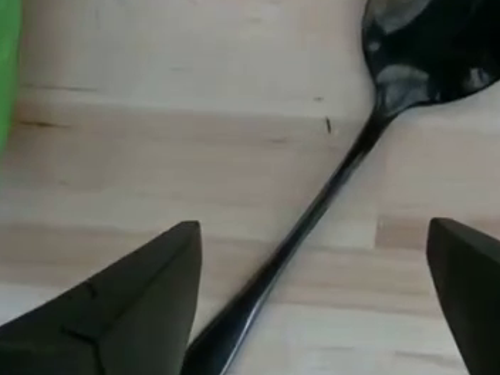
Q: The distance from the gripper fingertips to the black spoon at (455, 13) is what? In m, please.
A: Estimated at 0.07 m.
